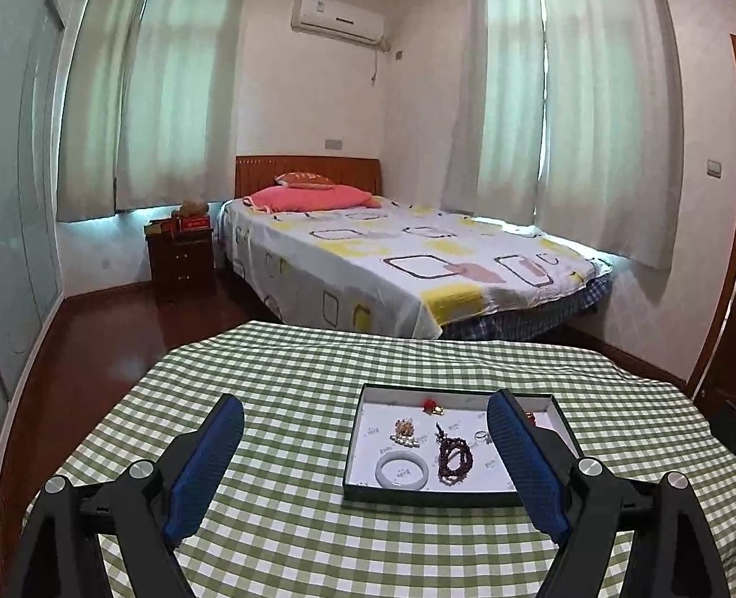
which nearer point column 563, row 220 vs the round worktop @ column 305, row 576 = the round worktop @ column 305, row 576
camera distance difference point column 316, row 101 vs point column 432, row 323 = 1.79m
camera depth of point column 511, row 535 = 0.31m
point column 163, row 210 distance from lens = 2.14m
point column 283, row 226 distance from viewpoint = 1.70m
distance camera to point column 113, row 420 = 0.43m
